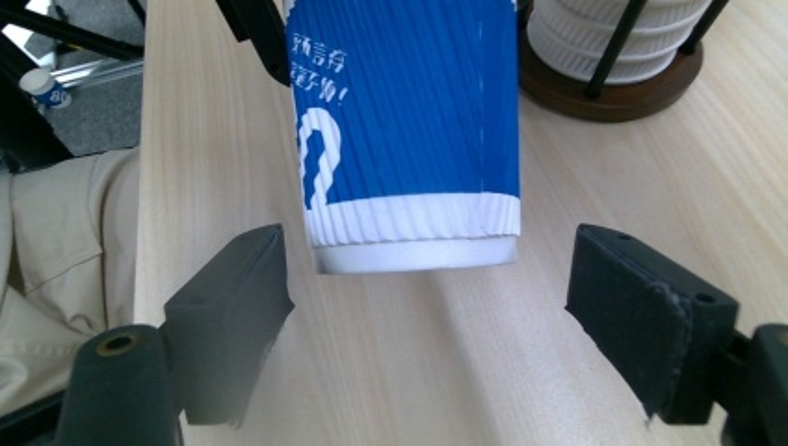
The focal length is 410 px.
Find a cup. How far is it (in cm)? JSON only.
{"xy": [409, 119], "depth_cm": 9.0}
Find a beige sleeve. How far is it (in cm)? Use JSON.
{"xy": [56, 242], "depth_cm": 28.1}
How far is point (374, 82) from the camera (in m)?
0.091
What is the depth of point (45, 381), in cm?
24.5
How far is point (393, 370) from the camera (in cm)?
16.9
